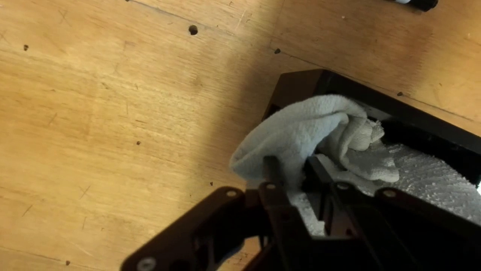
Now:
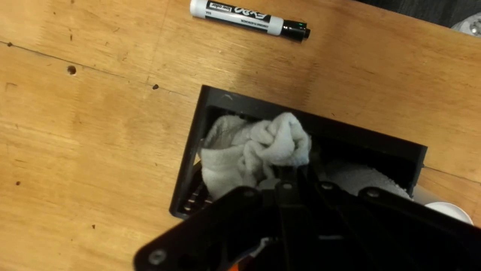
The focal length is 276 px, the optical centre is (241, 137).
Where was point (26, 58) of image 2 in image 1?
[146, 15]
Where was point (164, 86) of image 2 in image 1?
[285, 50]
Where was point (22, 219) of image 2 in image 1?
[143, 176]
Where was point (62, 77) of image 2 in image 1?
[183, 37]
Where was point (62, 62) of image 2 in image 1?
[183, 21]
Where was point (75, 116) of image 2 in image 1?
[196, 78]
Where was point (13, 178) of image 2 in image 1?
[133, 138]
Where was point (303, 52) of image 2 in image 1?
[422, 21]
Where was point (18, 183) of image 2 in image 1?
[138, 142]
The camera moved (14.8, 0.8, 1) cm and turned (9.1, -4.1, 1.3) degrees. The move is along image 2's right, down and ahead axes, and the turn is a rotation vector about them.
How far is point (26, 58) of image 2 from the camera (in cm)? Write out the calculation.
Same point in image 1: (146, 15)
Lens distortion: small
With the camera's turn undone = (146, 15) rotated by (-9.1, 4.1, -1.3) degrees = (170, 68)
Shift in x = 170 - 26 = 144 px
Pixels from centre = 170 - 241 = -71 px
Depth = (focal length * move right - pixels from centre * move ahead) / shift = (276 * 14.8 - (-71) * 1) / 144 = (4084.8 - (-71)) / 144 = 4155.8 / 144 = 28.9 cm
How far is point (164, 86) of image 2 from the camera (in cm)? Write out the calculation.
Same point in image 1: (285, 50)
Lens distortion: small
With the camera's turn undone = (285, 50) rotated by (-9.1, 4.1, -1.3) degrees = (302, 94)
Shift in x = 302 - 164 = 138 px
Pixels from centre = 302 - 241 = 61 px
Depth = (focal length * move right - pixels from centre * move ahead) / shift = (276 * 14.8 - 61 * 1) / 138 = (4084.8 - 61) / 138 = 4023.8 / 138 = 29.2 cm
